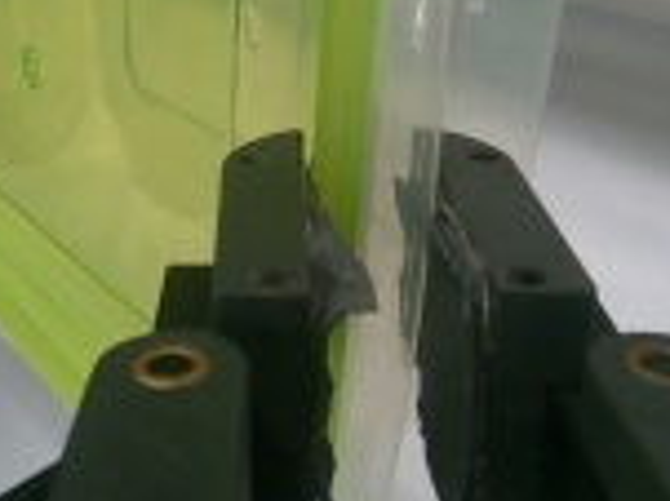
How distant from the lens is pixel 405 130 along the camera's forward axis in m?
0.089

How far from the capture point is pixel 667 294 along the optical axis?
26.5cm

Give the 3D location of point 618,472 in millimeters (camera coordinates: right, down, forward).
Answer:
(18, 14, 66)

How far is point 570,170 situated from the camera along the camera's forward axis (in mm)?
299

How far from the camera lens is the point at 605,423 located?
6.8 cm

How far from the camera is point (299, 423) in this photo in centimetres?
7.5

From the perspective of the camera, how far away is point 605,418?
0.224 ft

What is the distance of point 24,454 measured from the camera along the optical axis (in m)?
0.355

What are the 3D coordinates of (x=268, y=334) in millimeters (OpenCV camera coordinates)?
(-5, 6, 73)

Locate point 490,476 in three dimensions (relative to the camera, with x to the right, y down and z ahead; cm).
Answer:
(1.2, 1.8, 7.9)

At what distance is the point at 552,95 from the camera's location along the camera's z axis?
0.317m

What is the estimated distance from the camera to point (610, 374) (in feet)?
0.232

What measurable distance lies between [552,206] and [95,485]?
0.830ft
